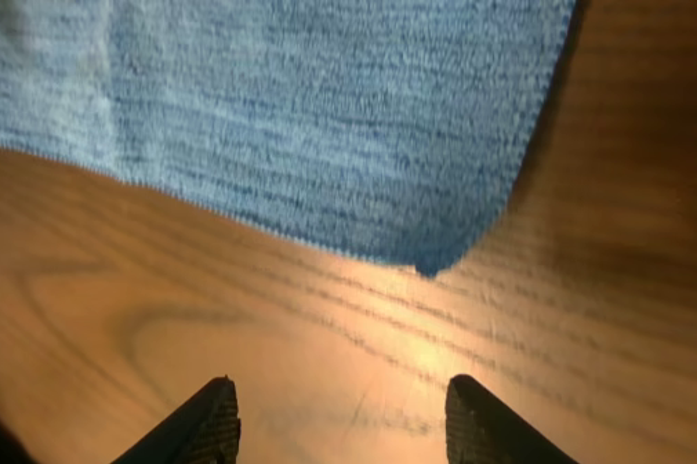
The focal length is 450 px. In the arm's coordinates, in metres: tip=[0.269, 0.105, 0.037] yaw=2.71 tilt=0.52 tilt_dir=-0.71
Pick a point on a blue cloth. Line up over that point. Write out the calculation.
Blue cloth: at (327, 116)
Where the gripper would land: (419, 318)
Gap right in the image ~ -0.032 m
Gap up in the image ~ 0.059 m
Image right, in the arm's axes = (cos(yaw), sin(yaw)) = (cos(2.71), sin(2.71)) = (-0.908, 0.418)
Image up, in the arm's axes = (-sin(yaw), cos(yaw)) = (-0.418, -0.908)
Move = gap right * image right + gap up * image up = -0.032 * (-0.908, 0.418) + 0.059 * (-0.418, -0.908) = (0.004, -0.067) m
Target = tip + move = (0.269, 0.105) + (0.004, -0.067) = (0.273, 0.038) m
Length of the move = sqrt(0.004**2 + (-0.067)**2) = 0.067 m
Lined up before moving (within 0.02 m)? 0.067 >= 0.02, so no
